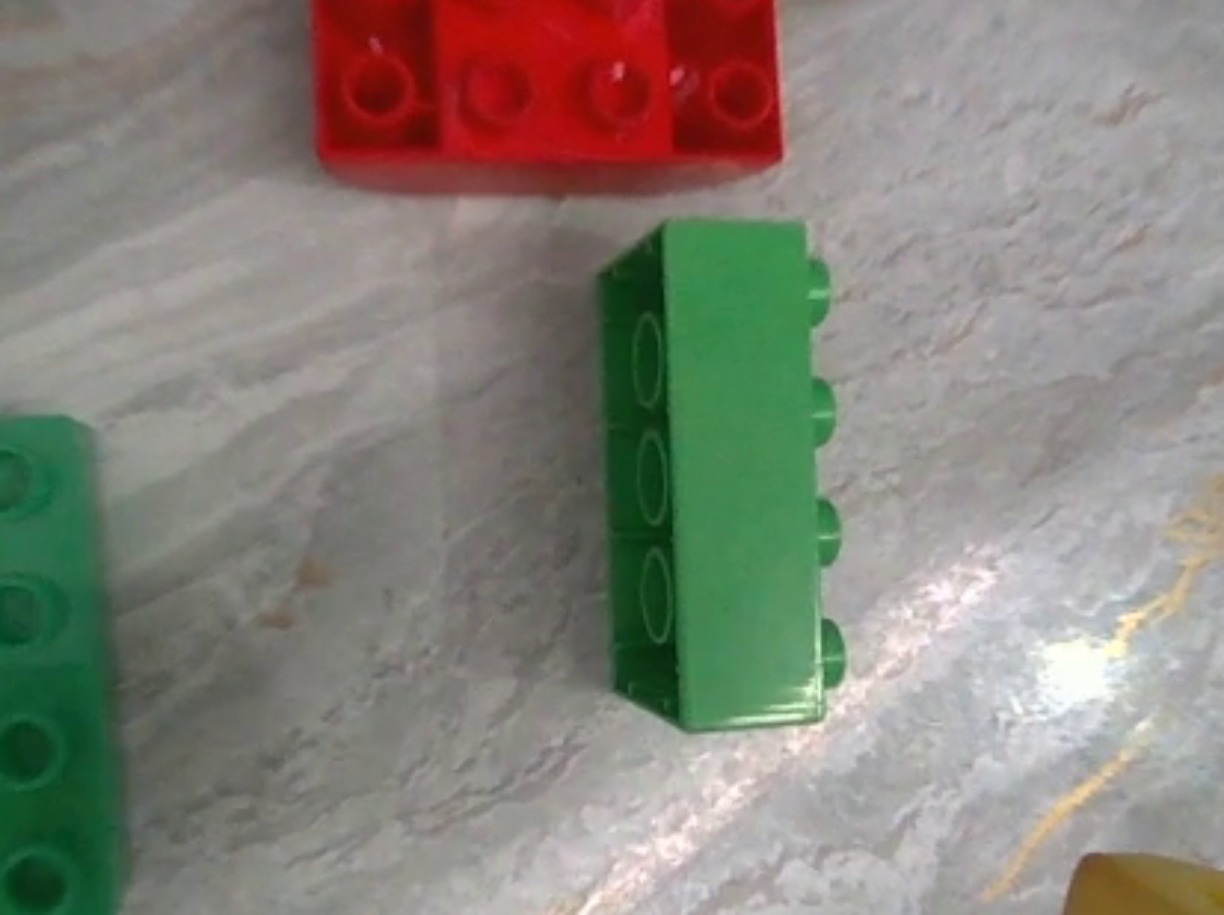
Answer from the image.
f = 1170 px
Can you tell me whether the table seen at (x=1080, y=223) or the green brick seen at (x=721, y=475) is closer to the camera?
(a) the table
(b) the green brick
b
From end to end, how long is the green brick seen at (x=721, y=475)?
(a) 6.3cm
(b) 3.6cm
a
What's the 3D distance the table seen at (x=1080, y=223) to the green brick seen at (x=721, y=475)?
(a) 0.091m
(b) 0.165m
a
